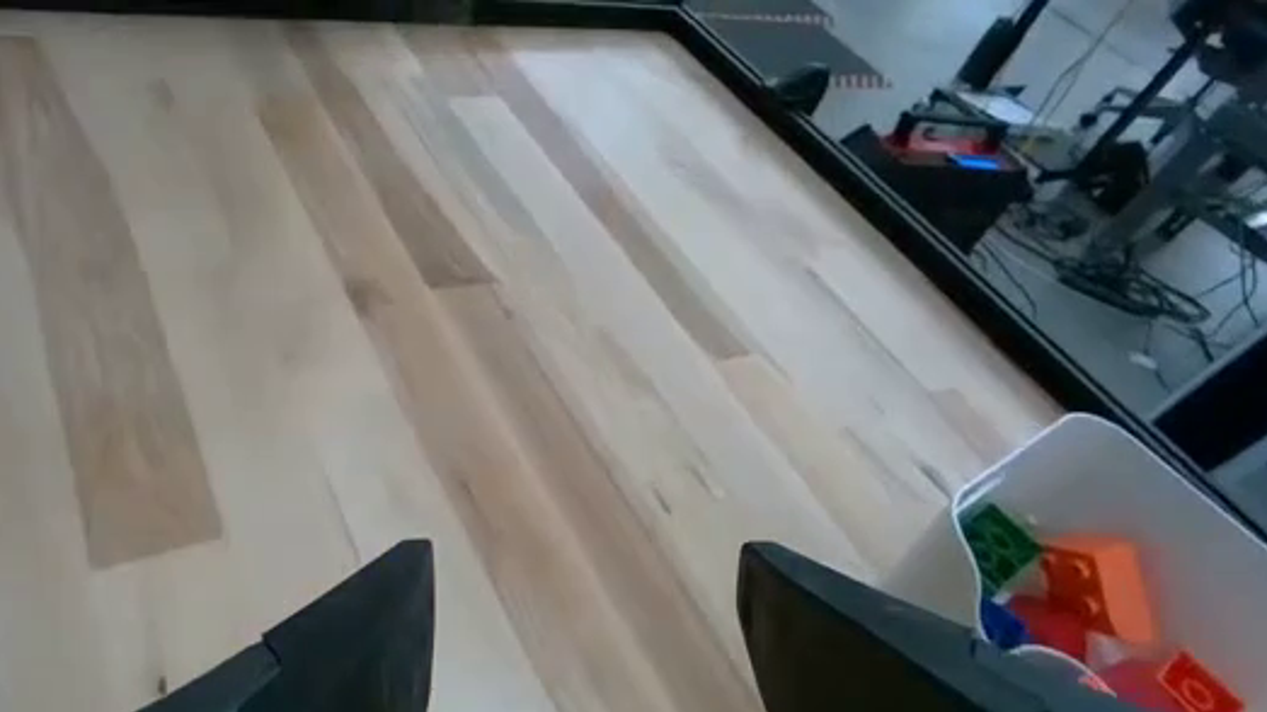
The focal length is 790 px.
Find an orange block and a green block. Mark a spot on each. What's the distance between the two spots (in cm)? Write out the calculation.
Orange block: at (1093, 577), depth ≈ 33.8 cm
Green block: at (1004, 546), depth ≈ 36.2 cm
Offset across the image ≈ 2.7 cm
Depth offset = 36.2 - 33.8 = 2.4 cm
Straight-line distance = √(offset across the image² + depth offset²) = √(2.7² + 2.4²) = 3.6 cm
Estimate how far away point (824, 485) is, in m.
0.394
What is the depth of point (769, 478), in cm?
38.7
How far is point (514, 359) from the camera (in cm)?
39.4
